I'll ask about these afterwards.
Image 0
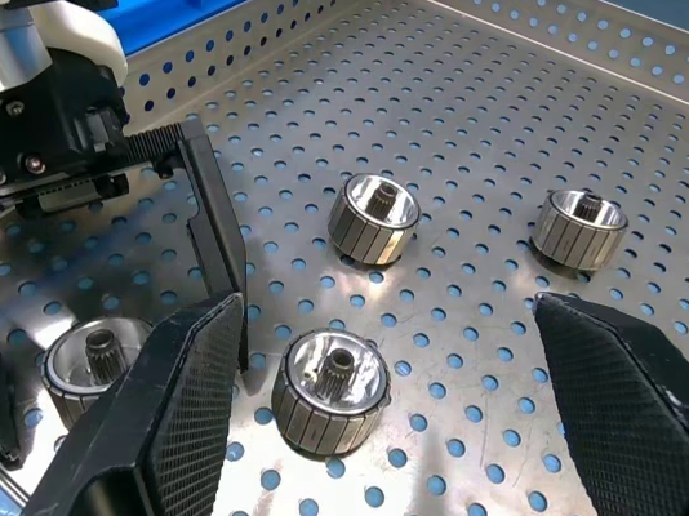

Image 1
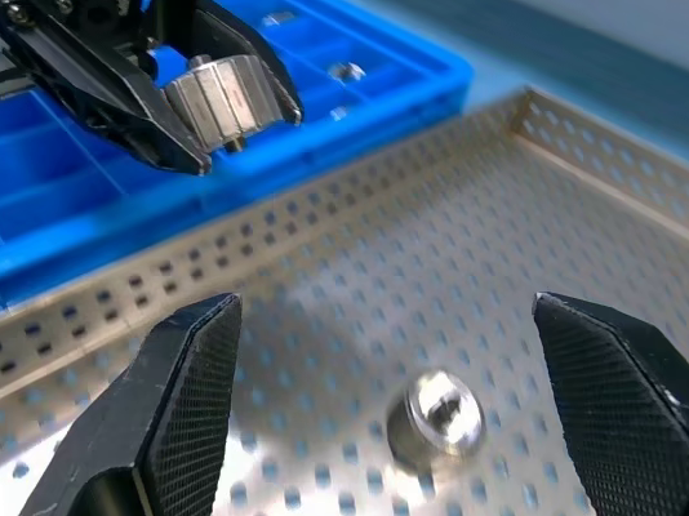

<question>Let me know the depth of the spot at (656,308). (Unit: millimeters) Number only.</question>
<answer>282</answer>
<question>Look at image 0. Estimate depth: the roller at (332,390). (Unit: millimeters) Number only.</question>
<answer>165</answer>
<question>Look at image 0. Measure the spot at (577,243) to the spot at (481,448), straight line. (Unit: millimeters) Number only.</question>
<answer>108</answer>
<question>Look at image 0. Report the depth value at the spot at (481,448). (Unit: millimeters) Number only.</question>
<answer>178</answer>
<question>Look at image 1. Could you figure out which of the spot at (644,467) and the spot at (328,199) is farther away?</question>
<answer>spot at (328,199)</answer>
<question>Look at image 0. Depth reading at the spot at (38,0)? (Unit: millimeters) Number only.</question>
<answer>105</answer>
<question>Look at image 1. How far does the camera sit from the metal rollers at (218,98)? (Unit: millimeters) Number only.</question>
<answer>138</answer>
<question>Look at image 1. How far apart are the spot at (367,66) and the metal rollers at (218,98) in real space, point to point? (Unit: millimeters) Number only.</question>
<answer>283</answer>
